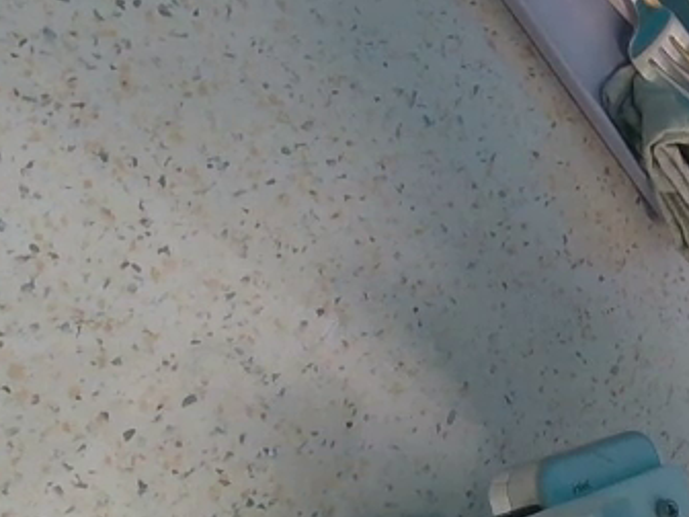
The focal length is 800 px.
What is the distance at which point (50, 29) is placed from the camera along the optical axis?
0.227m

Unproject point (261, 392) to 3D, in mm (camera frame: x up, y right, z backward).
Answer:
(-41, -25, -251)

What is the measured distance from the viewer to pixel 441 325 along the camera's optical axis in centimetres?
28.3

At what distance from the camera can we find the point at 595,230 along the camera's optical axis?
0.321 m

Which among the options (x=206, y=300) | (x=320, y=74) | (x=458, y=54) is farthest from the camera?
(x=458, y=54)

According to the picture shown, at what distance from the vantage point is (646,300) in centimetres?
33.5

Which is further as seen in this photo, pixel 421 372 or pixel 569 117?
pixel 569 117

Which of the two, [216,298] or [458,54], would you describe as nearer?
[216,298]

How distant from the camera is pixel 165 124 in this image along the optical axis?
0.240m

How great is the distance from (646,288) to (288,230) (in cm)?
17.0

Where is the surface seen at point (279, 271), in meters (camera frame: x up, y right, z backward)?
(-0.004, -0.020, -0.255)

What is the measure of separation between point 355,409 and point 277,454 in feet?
0.099

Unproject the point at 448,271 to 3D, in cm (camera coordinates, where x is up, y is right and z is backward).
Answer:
(-0.5, 3.8, -28.6)

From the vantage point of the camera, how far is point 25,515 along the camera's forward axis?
0.717 ft

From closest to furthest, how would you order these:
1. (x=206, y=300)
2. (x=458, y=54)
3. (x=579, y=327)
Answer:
(x=206, y=300) → (x=458, y=54) → (x=579, y=327)

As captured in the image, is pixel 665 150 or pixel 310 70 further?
pixel 665 150

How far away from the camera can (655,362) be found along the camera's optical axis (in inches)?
13.22

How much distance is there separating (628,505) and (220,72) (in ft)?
0.553

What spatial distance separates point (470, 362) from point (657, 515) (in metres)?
0.115

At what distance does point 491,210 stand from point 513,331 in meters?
0.047

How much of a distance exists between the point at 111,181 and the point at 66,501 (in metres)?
0.088

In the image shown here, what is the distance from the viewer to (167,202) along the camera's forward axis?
0.787 ft

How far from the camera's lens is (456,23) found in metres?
0.291
